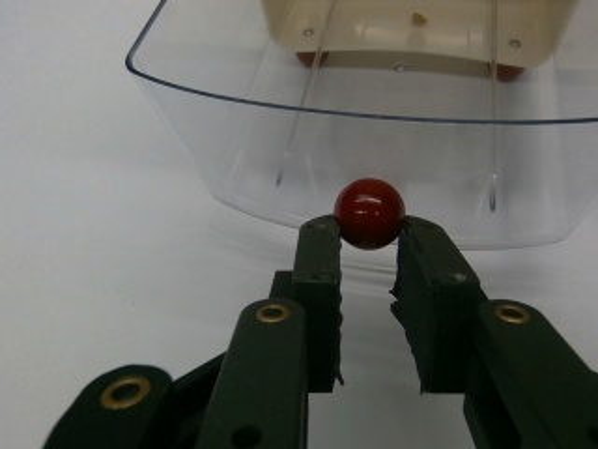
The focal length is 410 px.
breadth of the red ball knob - 1.7 cm.
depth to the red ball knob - 9.8 cm.
